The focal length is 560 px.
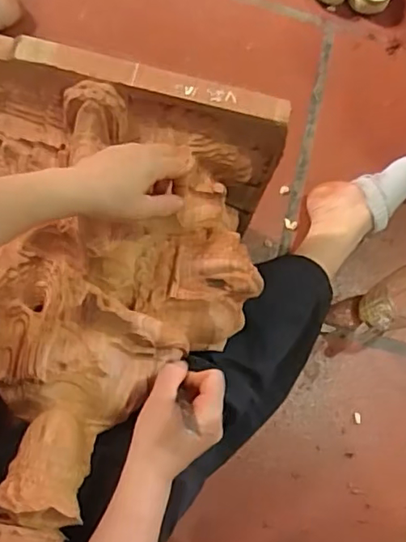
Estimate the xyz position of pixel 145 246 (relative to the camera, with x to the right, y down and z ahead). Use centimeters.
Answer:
(-6.3, -2.5, 60.5)

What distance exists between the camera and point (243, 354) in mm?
653

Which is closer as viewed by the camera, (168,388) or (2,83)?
(168,388)

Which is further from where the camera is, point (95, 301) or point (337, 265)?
point (337, 265)

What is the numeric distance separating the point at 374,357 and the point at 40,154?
0.537 meters

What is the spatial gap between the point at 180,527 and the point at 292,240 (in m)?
0.447

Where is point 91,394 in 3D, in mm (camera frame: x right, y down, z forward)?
(-109, 121, 531)

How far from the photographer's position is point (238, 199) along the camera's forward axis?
762 millimetres

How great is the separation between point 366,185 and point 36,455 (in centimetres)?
59.5

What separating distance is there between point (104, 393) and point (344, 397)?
402 millimetres

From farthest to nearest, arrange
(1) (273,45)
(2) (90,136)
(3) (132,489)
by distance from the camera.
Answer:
(1) (273,45), (2) (90,136), (3) (132,489)

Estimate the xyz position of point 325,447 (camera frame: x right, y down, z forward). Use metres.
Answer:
(0.170, 0.247, 0.765)

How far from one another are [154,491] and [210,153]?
0.390 meters

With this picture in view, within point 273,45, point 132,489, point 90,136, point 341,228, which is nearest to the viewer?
point 132,489

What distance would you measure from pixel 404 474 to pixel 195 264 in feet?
1.476

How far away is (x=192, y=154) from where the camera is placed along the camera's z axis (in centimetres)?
66.7

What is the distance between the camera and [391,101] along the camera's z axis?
0.965 meters

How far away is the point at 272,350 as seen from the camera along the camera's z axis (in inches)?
26.86

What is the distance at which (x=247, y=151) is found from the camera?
2.261ft

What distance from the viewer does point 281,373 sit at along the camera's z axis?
0.749 meters

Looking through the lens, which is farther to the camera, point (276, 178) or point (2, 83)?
point (276, 178)

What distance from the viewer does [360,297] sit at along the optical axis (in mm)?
846

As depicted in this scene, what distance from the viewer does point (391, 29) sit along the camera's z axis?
101.5cm
